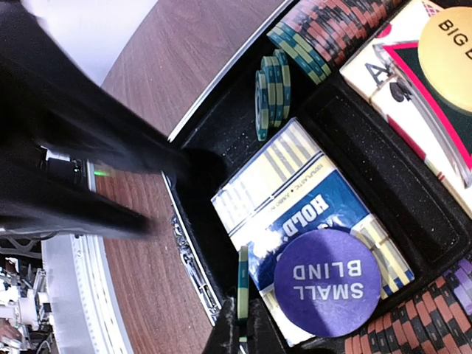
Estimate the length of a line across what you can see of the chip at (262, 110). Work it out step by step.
True size ≈ 3.6 cm
Endpoints: (262, 71), (262, 140)
Size in the image = 140 - 71 = 69 px
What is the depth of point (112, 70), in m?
0.388
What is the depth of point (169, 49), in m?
0.261
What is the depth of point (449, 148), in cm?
6.7
